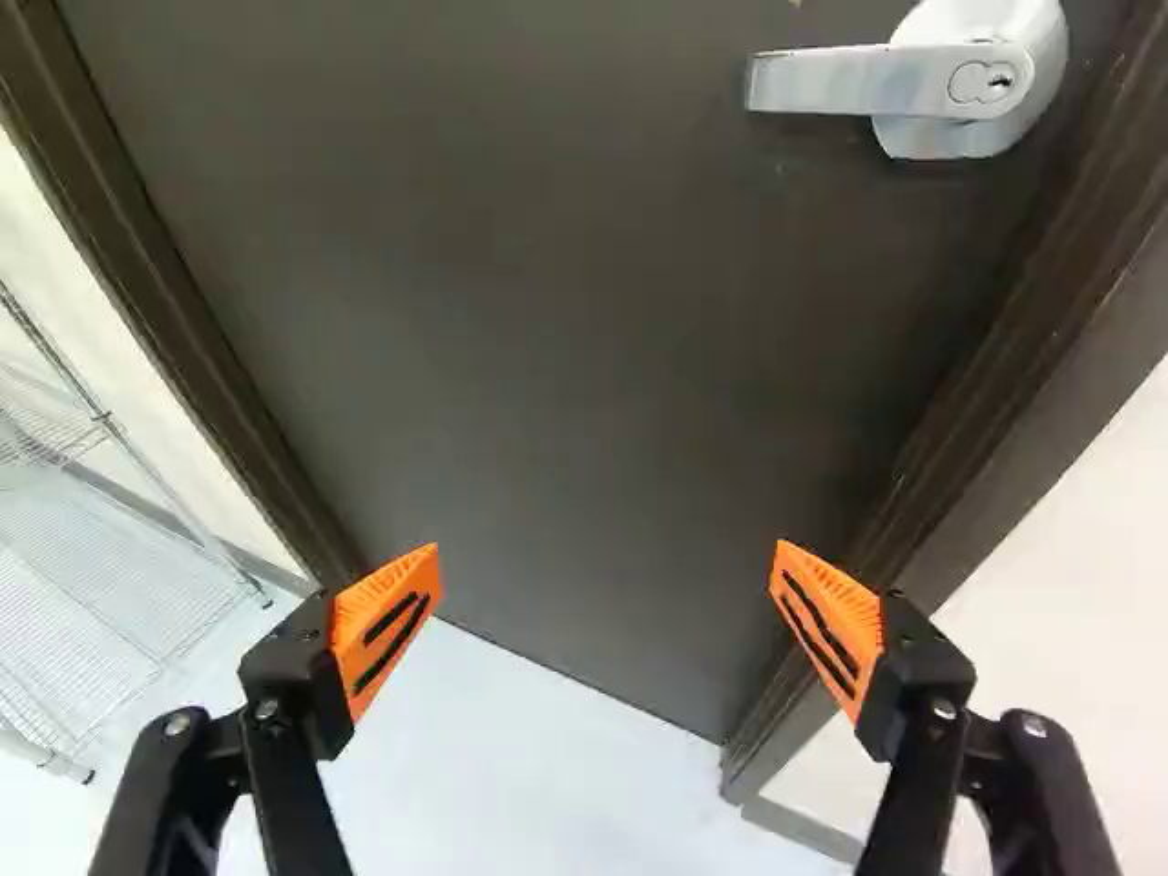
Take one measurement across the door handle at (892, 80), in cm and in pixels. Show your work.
True size ≈ 15.3 cm
Edge pixels: (747, 80), (1059, 80)
Apparent size = 1059 - 747 = 312 px
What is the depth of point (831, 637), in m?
0.135
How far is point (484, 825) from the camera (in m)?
0.799
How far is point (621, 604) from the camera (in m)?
0.674
